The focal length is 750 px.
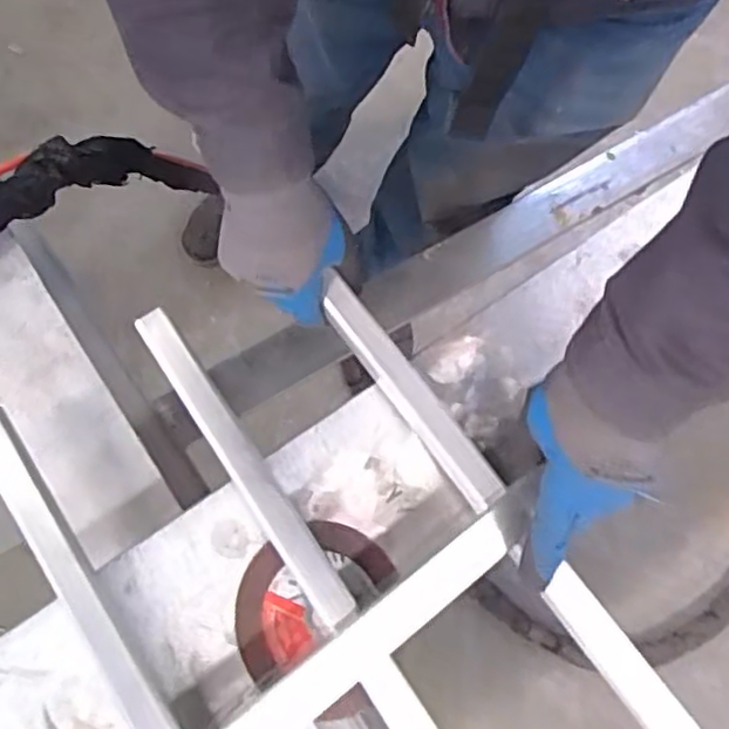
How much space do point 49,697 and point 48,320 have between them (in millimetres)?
269

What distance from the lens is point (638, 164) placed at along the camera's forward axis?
92.2cm

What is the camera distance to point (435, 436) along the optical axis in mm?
592

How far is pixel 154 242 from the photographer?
1258 mm

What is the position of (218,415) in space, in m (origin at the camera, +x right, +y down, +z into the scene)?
(-0.107, 0.033, 0.534)

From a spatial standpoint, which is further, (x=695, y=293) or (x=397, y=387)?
(x=397, y=387)

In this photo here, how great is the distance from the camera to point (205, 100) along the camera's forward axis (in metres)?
0.46

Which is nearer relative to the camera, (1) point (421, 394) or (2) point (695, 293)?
(2) point (695, 293)

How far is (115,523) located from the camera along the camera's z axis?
595 millimetres

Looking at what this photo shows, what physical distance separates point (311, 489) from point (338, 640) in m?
0.10

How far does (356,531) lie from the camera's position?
0.59m

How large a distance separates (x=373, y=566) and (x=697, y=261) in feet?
1.01

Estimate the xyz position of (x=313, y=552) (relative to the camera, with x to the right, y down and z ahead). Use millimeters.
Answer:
(-42, 124, 553)

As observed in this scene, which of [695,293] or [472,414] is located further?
[472,414]

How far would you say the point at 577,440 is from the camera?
0.52m

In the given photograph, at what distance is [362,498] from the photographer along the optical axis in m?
0.59

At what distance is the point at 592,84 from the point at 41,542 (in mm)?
555

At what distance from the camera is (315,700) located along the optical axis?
53.1 cm

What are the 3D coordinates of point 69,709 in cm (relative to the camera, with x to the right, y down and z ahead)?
(-20.3, 22.6, 53.1)

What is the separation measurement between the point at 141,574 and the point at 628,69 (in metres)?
0.54

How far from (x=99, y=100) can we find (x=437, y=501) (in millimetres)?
1003
